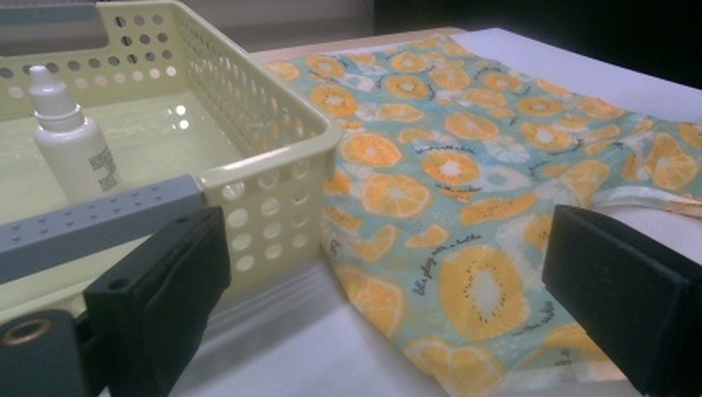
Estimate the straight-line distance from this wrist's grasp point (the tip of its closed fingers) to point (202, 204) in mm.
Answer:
62

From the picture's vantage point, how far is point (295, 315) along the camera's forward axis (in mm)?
182

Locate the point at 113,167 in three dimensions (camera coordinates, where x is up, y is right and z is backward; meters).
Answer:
(0.019, -0.147, -0.221)

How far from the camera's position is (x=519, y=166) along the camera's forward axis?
0.295 m

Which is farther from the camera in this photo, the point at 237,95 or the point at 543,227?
the point at 237,95

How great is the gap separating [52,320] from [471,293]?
15.6 centimetres

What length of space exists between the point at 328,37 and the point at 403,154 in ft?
5.473

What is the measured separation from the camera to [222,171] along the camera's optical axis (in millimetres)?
128

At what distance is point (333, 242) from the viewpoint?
0.204m

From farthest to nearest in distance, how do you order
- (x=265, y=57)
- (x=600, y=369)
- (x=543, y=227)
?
(x=265, y=57), (x=543, y=227), (x=600, y=369)

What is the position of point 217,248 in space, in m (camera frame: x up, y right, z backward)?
(-0.012, -0.032, -0.086)

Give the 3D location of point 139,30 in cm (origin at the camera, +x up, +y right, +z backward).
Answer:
(15.1, -19.0, -32.0)

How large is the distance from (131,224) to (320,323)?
0.335 ft

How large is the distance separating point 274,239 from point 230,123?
147 mm

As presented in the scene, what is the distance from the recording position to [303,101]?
0.179 metres

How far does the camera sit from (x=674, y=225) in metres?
0.254

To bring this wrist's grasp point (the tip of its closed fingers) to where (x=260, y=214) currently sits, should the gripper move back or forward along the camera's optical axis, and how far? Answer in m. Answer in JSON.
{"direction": "forward", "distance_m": 0.043}

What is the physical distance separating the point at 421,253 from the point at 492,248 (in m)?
0.036

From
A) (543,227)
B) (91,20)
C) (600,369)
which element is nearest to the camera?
(600,369)

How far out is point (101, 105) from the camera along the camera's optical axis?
328 mm

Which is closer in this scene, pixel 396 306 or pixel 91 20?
pixel 396 306

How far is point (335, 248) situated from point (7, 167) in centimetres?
24.6

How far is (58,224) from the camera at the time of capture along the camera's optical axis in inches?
4.03

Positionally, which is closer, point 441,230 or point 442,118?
point 441,230

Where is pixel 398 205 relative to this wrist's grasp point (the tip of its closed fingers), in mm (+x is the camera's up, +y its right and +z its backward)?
(3, 22, -131)

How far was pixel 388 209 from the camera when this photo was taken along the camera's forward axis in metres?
0.242

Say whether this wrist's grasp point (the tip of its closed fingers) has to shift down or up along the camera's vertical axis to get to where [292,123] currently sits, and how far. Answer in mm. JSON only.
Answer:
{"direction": "up", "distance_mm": 48}
